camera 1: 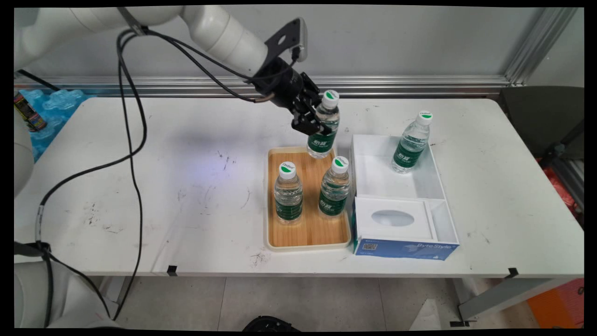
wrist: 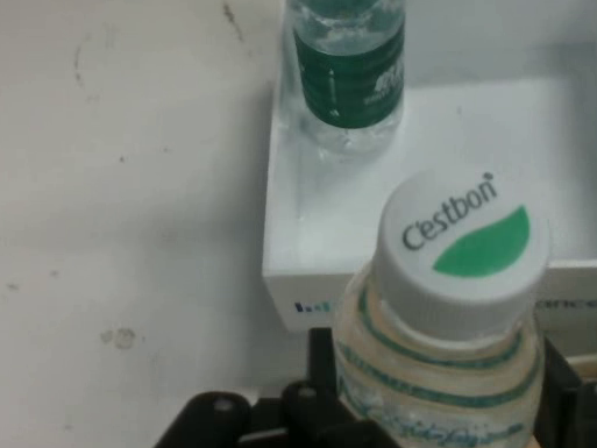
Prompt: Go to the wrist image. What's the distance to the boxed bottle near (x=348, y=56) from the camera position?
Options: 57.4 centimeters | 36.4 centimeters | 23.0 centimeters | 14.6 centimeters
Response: 36.4 centimeters

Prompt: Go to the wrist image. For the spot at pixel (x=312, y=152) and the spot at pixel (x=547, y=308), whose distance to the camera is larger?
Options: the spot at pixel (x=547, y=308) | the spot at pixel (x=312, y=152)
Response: the spot at pixel (x=312, y=152)

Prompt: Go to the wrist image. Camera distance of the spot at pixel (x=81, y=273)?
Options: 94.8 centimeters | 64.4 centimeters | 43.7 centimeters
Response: 43.7 centimeters

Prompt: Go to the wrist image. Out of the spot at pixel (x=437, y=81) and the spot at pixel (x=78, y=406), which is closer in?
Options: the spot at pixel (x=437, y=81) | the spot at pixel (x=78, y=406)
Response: the spot at pixel (x=78, y=406)

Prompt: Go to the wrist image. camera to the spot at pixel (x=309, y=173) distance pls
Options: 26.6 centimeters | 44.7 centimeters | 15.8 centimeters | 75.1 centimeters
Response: 44.7 centimeters

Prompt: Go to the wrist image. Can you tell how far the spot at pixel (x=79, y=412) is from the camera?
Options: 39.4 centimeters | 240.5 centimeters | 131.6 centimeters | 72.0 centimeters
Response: 39.4 centimeters

